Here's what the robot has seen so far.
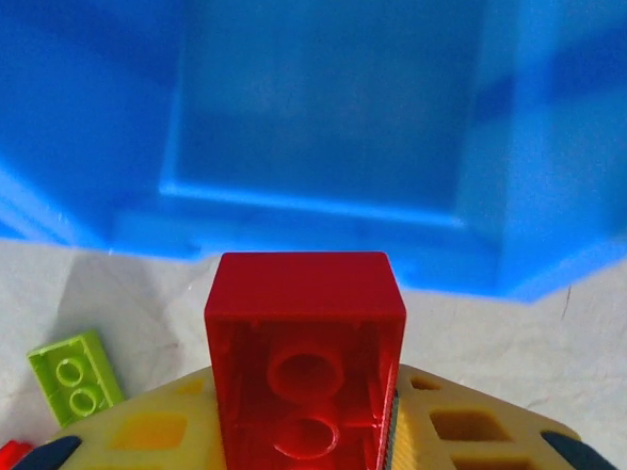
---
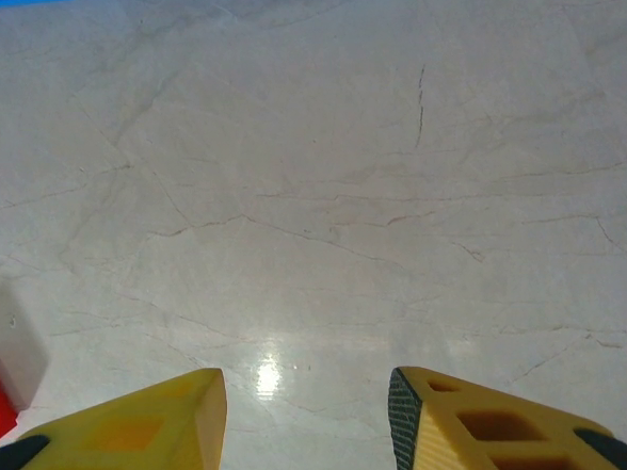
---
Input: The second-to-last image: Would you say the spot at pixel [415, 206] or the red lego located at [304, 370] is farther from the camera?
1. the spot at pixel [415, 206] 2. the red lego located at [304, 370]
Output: 1.
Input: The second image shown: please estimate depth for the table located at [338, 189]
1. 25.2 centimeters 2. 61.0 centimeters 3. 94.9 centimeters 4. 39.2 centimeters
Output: 1.
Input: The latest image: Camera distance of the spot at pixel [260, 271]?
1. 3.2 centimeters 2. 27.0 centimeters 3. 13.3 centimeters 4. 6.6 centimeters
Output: 2.
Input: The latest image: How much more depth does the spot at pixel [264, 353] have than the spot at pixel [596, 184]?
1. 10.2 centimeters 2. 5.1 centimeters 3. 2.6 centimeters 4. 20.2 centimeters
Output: 2.
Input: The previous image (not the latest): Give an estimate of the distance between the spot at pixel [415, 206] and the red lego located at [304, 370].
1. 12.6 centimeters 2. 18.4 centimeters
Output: 1.
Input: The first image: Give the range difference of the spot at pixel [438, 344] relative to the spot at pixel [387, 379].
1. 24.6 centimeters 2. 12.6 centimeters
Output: 2.
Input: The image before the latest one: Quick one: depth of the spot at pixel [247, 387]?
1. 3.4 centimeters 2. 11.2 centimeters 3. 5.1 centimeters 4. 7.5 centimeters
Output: 4.
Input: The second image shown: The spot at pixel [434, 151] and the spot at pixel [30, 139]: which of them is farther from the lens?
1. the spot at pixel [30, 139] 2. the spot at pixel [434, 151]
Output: 1.
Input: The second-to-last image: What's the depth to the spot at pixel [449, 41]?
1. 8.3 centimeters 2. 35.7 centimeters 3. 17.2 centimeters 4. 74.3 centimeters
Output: 3.
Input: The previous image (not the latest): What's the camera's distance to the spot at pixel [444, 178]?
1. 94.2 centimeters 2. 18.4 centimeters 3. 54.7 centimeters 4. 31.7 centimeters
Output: 2.
